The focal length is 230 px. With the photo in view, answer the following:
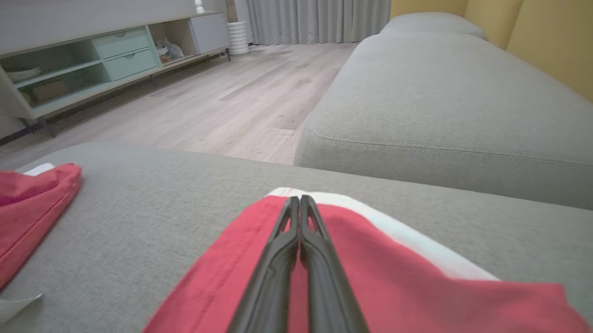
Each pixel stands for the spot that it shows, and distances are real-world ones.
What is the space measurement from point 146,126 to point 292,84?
102.9 cm

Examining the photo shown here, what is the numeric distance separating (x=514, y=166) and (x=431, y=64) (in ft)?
1.20

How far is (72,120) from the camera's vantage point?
1.59 m

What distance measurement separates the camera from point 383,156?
0.36 metres

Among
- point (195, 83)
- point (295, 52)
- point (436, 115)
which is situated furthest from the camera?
point (295, 52)

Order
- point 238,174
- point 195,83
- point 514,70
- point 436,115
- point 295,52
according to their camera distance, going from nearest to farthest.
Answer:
1. point 238,174
2. point 436,115
3. point 514,70
4. point 195,83
5. point 295,52

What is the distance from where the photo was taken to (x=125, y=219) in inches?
8.03

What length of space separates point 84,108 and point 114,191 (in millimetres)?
2196

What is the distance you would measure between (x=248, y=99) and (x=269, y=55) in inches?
57.65

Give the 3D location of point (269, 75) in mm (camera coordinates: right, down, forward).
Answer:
(-239, -972, 2001)

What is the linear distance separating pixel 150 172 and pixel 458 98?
19.41 inches

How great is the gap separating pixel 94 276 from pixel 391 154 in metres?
0.38

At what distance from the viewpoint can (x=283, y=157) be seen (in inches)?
37.61

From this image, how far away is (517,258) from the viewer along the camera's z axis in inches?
5.67

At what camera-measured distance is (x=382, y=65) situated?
587 millimetres

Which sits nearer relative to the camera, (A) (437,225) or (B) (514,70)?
(A) (437,225)

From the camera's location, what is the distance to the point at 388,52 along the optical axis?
0.70m

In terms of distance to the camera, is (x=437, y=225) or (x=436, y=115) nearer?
(x=437, y=225)

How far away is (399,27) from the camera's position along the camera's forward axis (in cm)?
134.1

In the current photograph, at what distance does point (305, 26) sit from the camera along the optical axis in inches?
118.67

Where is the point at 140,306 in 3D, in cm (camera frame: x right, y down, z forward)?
(-9.7, 7.5, 13.8)

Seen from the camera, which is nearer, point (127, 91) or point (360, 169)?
point (360, 169)

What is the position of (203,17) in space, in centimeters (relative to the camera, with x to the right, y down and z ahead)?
(-89.1, -160.7, 213.0)
